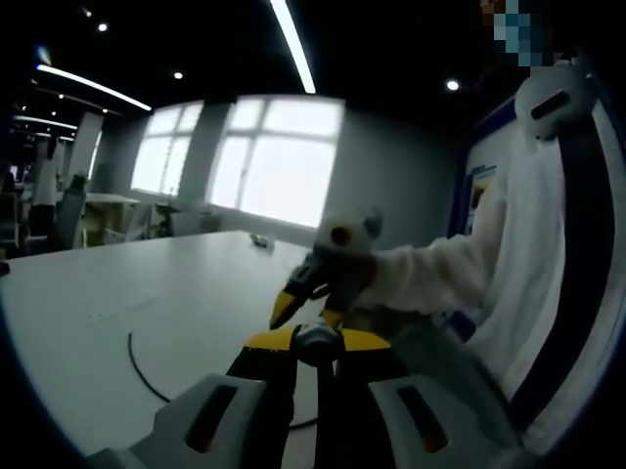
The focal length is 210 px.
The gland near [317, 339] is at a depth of 9 centimeters.
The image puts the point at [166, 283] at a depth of 60 centimeters.
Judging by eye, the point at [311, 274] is 26 centimeters from the camera.
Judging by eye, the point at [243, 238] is 179 centimeters from the camera.
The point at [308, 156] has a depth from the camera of 244 centimeters.
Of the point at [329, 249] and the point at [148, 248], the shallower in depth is the point at [329, 249].
